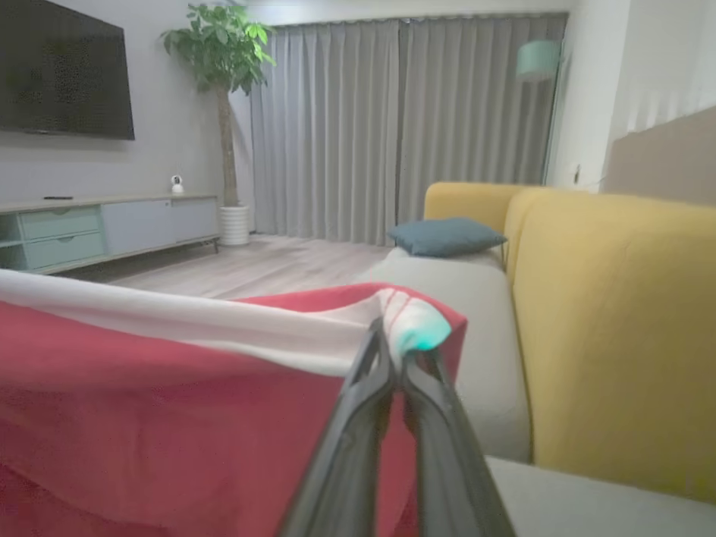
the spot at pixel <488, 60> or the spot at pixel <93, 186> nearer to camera the spot at pixel <93, 186>
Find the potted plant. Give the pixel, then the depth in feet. <221, 54>, 10.9 ft
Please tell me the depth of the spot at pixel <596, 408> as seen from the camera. 1.5 ft
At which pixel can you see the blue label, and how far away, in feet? This photo doesn't show any blue label.
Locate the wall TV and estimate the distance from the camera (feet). <15, 66>, 6.9 ft
